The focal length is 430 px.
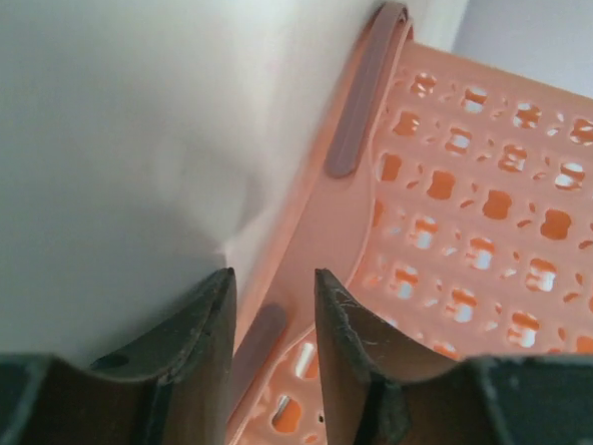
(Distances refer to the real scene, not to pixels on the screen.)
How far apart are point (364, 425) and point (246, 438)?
11.1cm

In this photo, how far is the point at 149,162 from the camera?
0.09 metres

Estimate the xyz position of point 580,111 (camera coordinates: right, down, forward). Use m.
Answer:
(0.124, -0.048, 0.192)

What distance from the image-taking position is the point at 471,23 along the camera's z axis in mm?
653

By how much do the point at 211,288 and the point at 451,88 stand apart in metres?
0.15

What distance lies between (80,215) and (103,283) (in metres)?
0.02

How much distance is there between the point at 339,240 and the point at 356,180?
0.084 ft

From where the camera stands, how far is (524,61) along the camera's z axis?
64.1 centimetres

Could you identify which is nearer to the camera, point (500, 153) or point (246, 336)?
point (246, 336)

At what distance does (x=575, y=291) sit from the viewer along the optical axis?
17.2 centimetres

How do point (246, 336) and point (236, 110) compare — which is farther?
point (246, 336)

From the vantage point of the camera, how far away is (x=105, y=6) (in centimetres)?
6.6

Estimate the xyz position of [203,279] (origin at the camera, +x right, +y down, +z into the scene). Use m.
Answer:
(-0.029, 0.018, 0.133)

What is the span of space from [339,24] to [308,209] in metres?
0.07

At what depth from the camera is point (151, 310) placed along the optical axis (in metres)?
0.11

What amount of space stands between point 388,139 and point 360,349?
5.35 inches

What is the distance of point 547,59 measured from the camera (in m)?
0.63

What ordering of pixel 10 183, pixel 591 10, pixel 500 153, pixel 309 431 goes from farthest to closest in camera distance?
1. pixel 591 10
2. pixel 500 153
3. pixel 309 431
4. pixel 10 183

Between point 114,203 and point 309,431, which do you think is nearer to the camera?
point 114,203

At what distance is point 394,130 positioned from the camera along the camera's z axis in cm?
19.9

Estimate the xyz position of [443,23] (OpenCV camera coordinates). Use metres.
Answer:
(0.148, -0.201, 0.440)

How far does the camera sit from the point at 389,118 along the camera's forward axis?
0.658ft

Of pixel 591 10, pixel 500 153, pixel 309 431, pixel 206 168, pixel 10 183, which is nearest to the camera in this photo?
pixel 10 183
